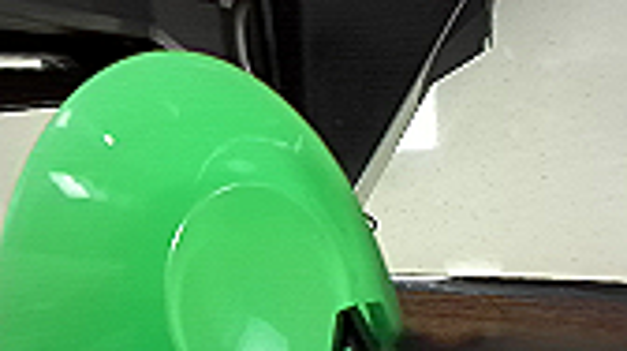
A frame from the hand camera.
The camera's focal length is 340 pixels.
Report the depth value at the point at <513, 42>. In mm, please.
596 millimetres.

At what distance from the camera does the point at <438, 315> appear in mm?
770 millimetres.

From where the camera is, is the point at <39, 248> the more distant one compared to the point at <419, 188>?
No.

Depth comparison between the point at <113, 184> and the point at <528, 266>: which is farther?
The point at <528, 266>.

Depth estimate for the point at <292, 24>, please. In mm, please.
389 millimetres.

I need the actual distance from the point at <513, 42> to the point at <528, 266>, not the on-screen one. In mm, please.
448 millimetres.

